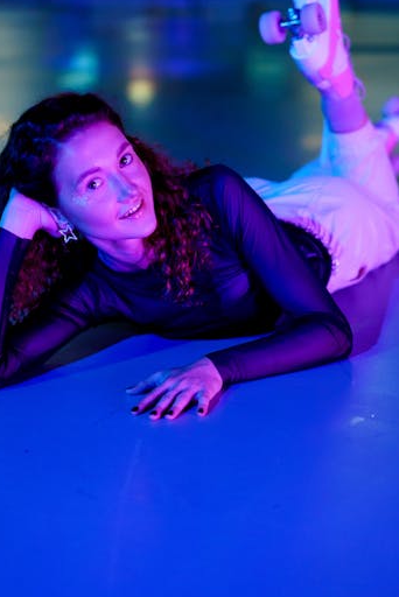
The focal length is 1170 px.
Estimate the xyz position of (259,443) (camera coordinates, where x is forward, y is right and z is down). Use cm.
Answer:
(167, 9, 21)

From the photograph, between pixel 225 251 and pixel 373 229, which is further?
pixel 373 229

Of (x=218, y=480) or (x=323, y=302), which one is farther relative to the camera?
(x=323, y=302)

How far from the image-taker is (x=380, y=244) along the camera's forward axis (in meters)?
2.43

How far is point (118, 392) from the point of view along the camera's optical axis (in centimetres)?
186

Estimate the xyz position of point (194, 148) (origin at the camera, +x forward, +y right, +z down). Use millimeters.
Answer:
(3694, -17, -475)

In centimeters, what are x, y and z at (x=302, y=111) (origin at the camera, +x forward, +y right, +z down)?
(436, 39, -70)

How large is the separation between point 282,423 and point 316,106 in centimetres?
290

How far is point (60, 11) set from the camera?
8.60 m

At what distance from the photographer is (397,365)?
1.95 metres

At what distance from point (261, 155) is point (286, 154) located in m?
0.08

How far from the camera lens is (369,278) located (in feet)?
7.89

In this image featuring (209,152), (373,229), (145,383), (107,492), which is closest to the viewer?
(107,492)

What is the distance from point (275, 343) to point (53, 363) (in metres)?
0.41

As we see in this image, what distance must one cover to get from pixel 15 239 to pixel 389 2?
7.65m

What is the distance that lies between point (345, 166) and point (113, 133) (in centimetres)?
97

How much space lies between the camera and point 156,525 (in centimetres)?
144

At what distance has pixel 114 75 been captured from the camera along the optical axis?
5.27 m

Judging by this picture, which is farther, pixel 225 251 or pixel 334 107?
pixel 334 107

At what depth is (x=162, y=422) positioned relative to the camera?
1744 mm

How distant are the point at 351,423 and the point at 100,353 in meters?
0.51

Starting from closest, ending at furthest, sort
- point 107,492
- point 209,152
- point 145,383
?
point 107,492
point 145,383
point 209,152

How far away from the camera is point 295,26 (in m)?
2.40
